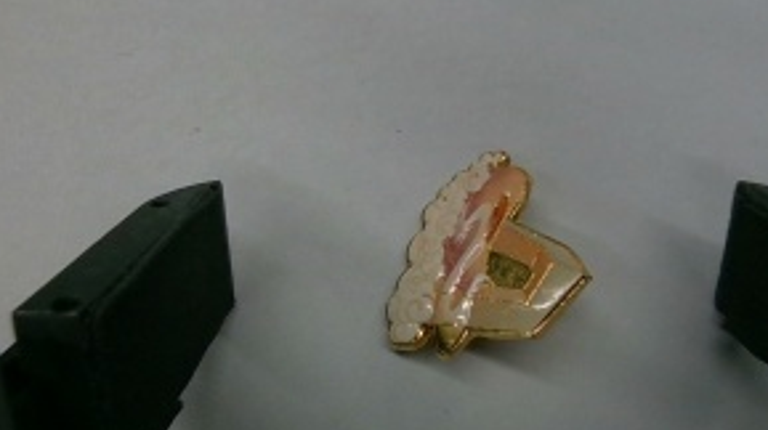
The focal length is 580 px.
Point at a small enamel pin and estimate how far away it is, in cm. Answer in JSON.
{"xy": [482, 256], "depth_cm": 9.5}
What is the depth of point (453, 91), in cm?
11.8
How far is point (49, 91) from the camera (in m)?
0.12
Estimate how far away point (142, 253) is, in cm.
6.5
